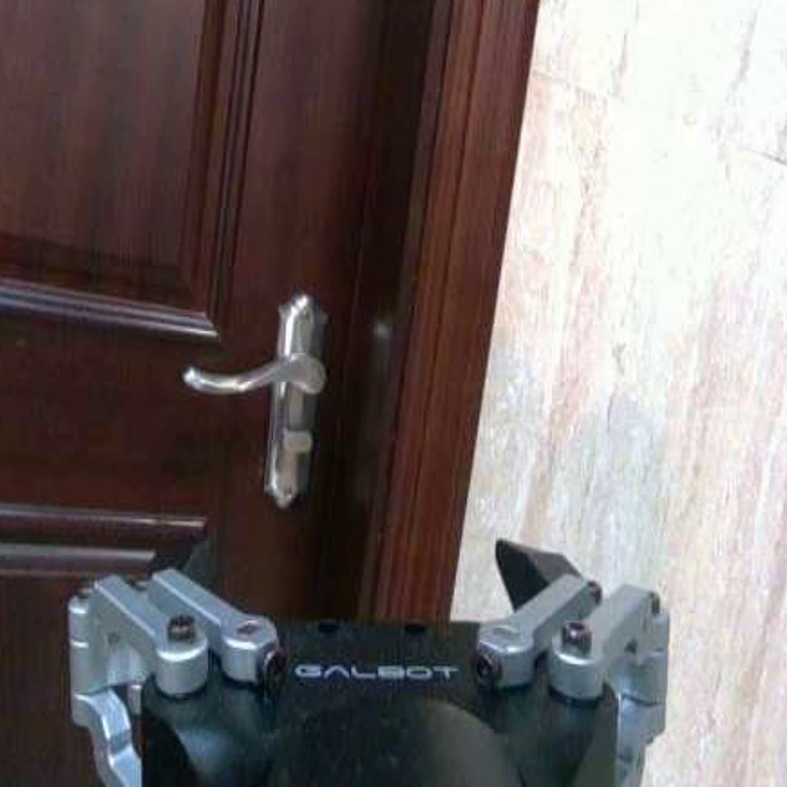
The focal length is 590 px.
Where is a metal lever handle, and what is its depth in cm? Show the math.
Location: (297, 369)
Opposite edges: (183, 373), (324, 373)
Size in pixels = 324 − 183 = 141 px
True size ≈ 11.5 cm
Depth = focal length × true size / size in pixels = 590 × 11.5 / 141 = 48.1 cm
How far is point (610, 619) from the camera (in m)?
0.132
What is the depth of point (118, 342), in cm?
48.3
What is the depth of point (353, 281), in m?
0.532
